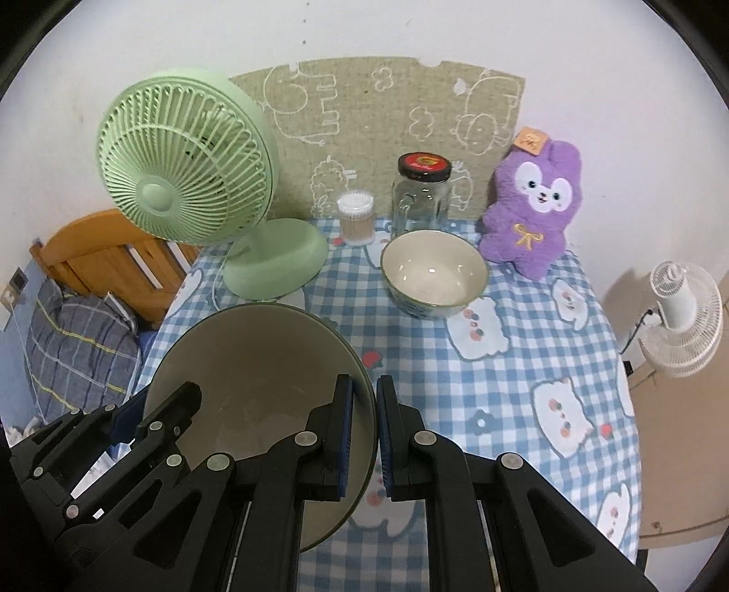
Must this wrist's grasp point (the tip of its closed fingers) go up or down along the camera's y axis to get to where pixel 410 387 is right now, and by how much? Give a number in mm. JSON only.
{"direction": "down", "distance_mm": 43}

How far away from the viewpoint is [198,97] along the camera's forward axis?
0.134 meters

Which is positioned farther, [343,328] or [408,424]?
[343,328]

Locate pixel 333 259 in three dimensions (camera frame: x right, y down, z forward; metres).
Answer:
(-0.041, -0.079, 0.408)

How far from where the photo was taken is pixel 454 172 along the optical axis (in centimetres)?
38.1

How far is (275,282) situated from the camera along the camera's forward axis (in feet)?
1.224

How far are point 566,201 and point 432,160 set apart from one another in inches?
7.75

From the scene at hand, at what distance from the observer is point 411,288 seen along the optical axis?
34.1cm

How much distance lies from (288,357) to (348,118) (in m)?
0.347

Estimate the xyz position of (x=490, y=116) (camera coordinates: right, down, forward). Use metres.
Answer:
(0.183, -0.279, 0.294)

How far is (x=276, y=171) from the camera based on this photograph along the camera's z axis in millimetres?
220

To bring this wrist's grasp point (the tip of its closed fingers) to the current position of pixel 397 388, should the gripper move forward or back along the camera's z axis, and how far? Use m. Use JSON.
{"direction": "forward", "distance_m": 0.163}

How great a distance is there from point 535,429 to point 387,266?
254 mm

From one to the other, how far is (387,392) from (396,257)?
25.1 cm

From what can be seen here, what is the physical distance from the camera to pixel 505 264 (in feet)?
1.269

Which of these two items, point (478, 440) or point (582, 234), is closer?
point (478, 440)

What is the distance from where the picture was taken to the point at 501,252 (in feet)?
1.203

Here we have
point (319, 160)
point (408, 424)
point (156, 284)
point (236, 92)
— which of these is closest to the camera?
point (408, 424)

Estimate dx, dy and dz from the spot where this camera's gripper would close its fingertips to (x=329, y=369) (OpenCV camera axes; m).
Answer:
(-0.017, -0.010, 0.003)

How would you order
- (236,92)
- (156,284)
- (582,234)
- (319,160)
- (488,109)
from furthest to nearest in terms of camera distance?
(156,284)
(582,234)
(319,160)
(488,109)
(236,92)

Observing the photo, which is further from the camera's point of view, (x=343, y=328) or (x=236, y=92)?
(x=343, y=328)

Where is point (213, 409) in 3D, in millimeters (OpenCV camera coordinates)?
(-88, 57, 143)

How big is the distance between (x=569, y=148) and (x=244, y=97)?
40.6 centimetres

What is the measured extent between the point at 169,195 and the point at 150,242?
43.1 cm

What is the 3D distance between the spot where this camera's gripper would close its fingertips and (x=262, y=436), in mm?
76

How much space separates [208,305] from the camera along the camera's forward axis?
0.373 metres

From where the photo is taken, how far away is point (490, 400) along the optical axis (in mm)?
275
